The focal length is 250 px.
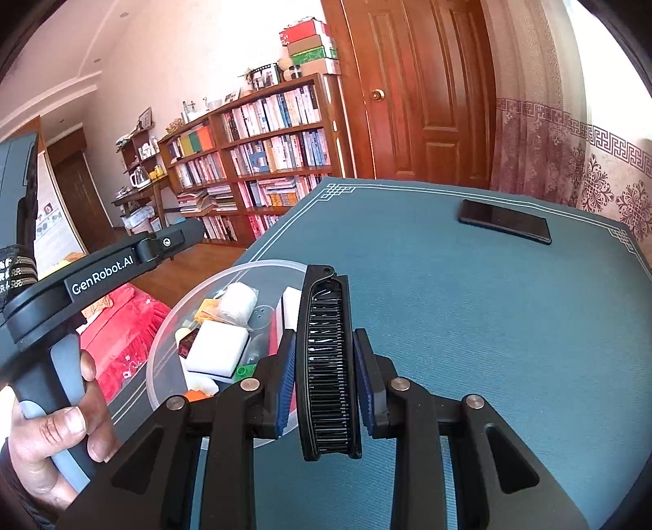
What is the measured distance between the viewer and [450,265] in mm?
278

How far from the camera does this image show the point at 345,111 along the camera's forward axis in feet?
3.769

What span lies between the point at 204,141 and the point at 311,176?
36.07 inches

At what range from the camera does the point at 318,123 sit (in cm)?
108.5

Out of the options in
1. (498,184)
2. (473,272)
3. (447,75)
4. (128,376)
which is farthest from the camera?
(128,376)

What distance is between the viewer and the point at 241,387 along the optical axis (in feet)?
0.245

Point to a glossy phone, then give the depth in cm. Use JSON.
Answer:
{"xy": [505, 222], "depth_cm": 30.4}

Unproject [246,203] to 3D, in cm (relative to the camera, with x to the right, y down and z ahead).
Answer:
(-53.1, -48.1, 166.6)

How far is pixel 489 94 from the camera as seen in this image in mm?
749

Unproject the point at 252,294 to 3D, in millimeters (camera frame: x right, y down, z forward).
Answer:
(-78, 26, 274)

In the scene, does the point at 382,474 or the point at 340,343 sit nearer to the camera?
the point at 340,343

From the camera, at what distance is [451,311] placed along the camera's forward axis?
0.228 meters

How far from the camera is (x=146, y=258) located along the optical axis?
9.0 cm

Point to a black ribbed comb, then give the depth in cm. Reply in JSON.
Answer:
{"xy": [326, 359], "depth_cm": 10.6}

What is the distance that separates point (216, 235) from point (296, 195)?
972mm

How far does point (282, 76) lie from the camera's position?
3.515ft

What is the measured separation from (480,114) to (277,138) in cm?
110.3

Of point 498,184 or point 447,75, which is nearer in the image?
point 498,184

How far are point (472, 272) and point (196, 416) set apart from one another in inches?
11.77
